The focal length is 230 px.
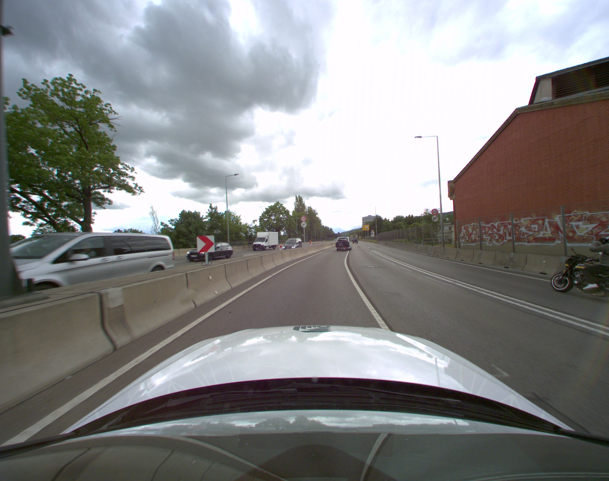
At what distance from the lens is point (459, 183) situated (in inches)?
749

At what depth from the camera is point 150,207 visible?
27952 millimetres

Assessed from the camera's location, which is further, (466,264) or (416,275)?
(466,264)

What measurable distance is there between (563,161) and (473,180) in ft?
20.7

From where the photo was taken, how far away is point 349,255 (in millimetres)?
22275

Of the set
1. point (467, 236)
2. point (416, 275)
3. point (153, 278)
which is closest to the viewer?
point (153, 278)

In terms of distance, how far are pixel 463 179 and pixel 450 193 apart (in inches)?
108

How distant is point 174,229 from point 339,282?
33.4 metres

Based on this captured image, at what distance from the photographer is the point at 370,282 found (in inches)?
323

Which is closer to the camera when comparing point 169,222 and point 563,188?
point 563,188

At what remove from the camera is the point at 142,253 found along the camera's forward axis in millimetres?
7488

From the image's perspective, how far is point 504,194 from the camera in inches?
572

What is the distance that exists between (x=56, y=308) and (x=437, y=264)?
15.3 meters

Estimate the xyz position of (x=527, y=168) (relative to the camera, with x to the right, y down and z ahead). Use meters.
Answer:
(12.40, -3.98, 12.94)

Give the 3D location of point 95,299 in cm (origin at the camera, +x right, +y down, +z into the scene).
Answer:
(-291, 81, 311)

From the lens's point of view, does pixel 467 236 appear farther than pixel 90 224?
No

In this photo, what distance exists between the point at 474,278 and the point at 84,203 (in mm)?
30365

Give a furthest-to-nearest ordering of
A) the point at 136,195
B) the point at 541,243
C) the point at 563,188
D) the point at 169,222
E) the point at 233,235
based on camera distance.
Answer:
the point at 233,235, the point at 169,222, the point at 136,195, the point at 541,243, the point at 563,188

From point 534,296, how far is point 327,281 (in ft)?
19.0

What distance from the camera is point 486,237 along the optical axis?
53.1ft

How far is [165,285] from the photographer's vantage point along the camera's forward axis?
4.49m

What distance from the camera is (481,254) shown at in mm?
14287

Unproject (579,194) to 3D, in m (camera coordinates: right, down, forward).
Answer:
(12.42, -2.04, 10.47)
